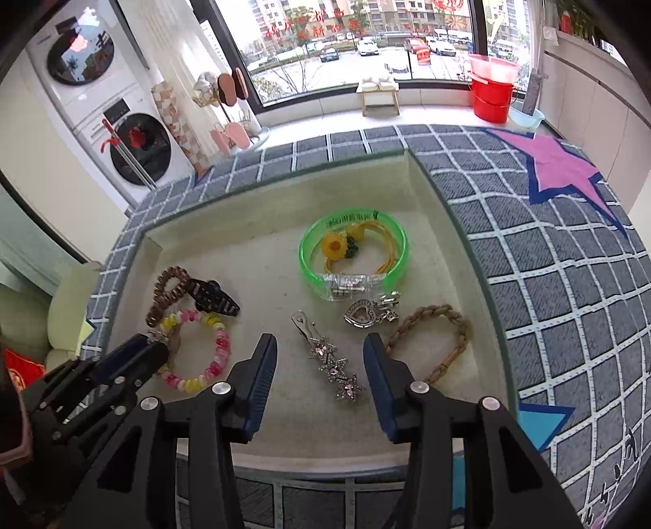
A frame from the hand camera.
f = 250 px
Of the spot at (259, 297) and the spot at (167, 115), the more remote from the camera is the spot at (167, 115).
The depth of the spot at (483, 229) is 6.4 inches.
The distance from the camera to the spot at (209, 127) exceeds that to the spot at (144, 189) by 11.4 inches.
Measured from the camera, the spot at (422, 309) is 5.4 inches away.
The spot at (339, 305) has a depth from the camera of 6.2 inches.
